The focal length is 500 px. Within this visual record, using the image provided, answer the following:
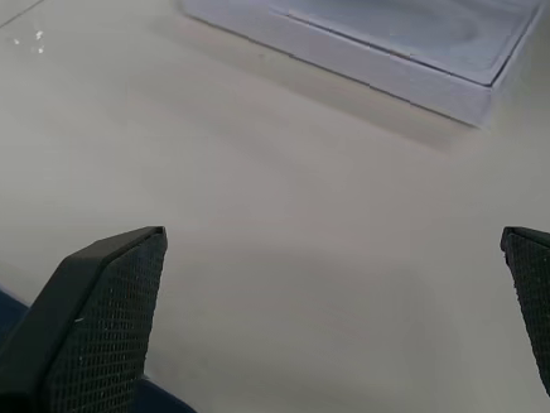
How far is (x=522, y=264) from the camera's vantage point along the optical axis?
0.094m

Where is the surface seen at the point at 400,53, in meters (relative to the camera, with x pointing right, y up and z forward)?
(0.058, 0.070, 0.225)

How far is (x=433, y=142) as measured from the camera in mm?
224

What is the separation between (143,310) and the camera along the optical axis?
0.089 meters

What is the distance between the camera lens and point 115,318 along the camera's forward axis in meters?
0.076

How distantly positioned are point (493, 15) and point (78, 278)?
25.2 centimetres

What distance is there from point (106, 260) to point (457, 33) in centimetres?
22.3

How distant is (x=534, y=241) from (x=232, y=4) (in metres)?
0.214

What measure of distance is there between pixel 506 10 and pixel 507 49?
0.036 metres

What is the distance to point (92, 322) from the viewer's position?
68mm

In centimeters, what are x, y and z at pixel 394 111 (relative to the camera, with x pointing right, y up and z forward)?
(5.7, 4.5, 23.4)

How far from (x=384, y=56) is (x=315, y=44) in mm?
36

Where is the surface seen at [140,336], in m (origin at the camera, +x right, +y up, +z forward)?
(-0.023, -0.022, 0.087)

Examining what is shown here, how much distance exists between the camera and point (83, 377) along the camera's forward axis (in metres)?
0.066

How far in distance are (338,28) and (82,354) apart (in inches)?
8.13

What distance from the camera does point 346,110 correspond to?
0.234 meters

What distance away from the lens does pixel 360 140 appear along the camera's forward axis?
22.3 cm

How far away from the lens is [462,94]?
0.714 ft
